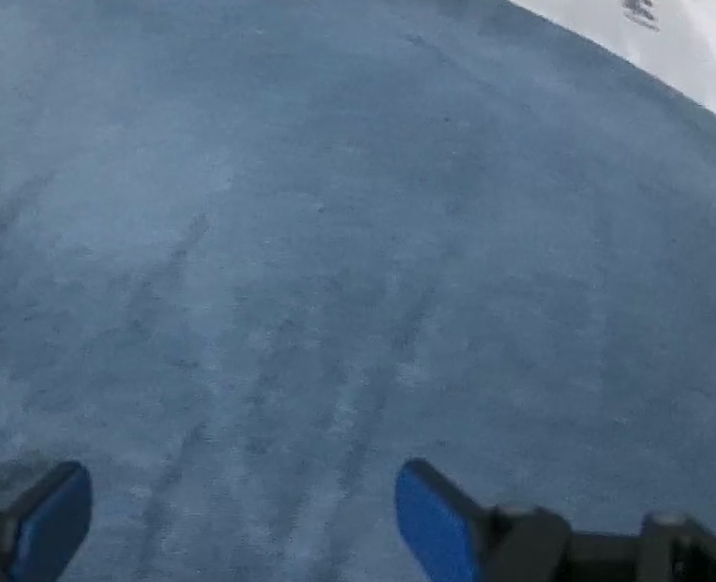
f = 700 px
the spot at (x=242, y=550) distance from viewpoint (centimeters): 21
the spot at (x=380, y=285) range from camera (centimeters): 25
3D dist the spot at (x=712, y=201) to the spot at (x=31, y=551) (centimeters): 31
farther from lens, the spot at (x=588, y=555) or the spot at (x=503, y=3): spot at (x=503, y=3)
